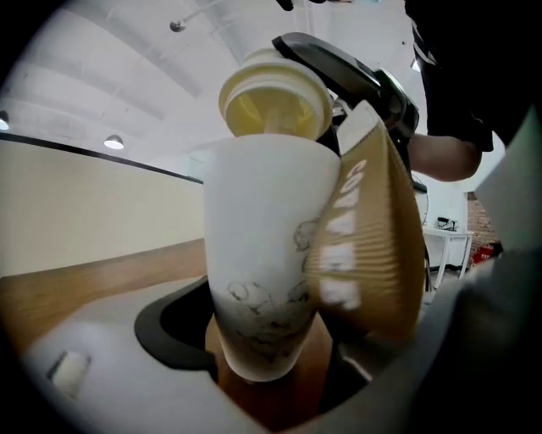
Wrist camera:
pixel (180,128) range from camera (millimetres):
2436
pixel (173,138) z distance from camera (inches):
98.8
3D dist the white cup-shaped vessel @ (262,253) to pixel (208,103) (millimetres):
3607
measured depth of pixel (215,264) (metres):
0.071
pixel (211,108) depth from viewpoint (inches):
86.4
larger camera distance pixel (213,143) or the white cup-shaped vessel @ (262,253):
pixel (213,143)
